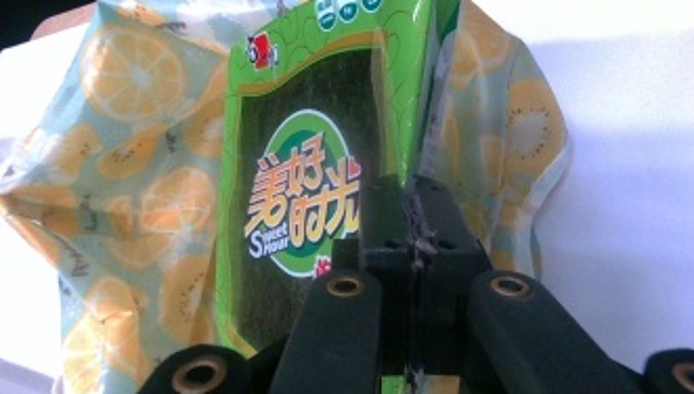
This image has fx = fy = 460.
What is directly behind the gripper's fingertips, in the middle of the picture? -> It is a green packet with Chinese lettering on its front.
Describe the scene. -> A black gripper reaches over a green packet with Chinese lettering and a dark panel on its front. Behind the packet is a crumpled, light blue-green bag printed with orange fruit slices. Both are on a white surface.
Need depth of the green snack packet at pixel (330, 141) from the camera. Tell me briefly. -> 13.8 cm.
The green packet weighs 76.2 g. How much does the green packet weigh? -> The green packet weighs 76.2 g.
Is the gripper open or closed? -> The gripper's jaws look closed or nearly closed.
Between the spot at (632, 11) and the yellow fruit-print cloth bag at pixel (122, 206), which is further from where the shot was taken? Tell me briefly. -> The yellow fruit-print cloth bag at pixel (122, 206) is the farther one.
